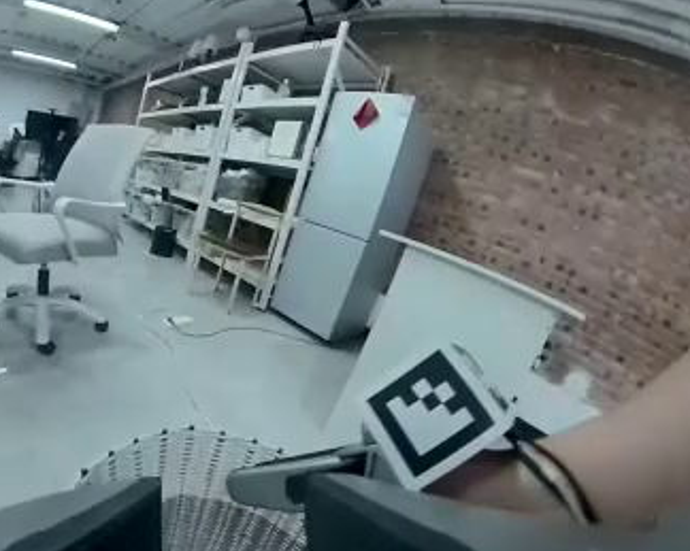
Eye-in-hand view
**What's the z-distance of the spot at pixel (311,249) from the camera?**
The depth is 6.8 feet.

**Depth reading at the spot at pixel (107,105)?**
The spot at pixel (107,105) sits about 14.7 feet away.

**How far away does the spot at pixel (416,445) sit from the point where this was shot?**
Estimated at 0.6 feet.

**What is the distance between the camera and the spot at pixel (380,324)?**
About 3.5 feet.

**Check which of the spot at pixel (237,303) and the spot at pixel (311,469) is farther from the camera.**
I'd go with the spot at pixel (237,303).

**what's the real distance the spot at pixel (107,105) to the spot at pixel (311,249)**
Around 18.1 feet.

